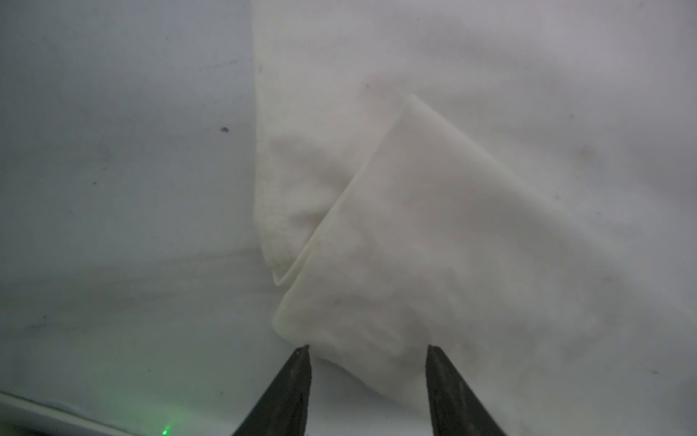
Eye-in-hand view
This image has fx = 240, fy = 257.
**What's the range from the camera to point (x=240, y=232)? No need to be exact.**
97 millimeters

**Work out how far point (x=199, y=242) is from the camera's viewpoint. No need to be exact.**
98 millimeters

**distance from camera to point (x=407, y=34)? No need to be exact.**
89 millimeters

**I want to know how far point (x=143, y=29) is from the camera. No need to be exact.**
92 millimeters

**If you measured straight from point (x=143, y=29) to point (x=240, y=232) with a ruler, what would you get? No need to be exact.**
79 millimeters

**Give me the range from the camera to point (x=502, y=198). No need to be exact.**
92 millimeters

